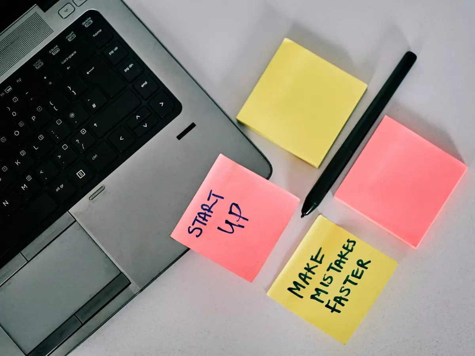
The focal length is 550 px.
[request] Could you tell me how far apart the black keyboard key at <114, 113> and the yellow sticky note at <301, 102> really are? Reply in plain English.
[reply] That's roughly 5.9 in.
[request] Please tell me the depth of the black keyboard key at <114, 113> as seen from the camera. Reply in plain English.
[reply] That's 17.3 in.
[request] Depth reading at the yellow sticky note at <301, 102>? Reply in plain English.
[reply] I'd say 17.8 in.
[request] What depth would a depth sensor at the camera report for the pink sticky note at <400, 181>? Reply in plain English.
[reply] Looks like 17.5 in.
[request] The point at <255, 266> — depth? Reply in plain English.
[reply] Close to 17.6 in.
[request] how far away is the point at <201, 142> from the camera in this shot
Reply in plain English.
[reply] 17.5 in or so.
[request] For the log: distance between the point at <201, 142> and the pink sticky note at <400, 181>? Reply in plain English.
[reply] roughly 6.4 in
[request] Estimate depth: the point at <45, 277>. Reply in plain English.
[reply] 17.3 in or so.
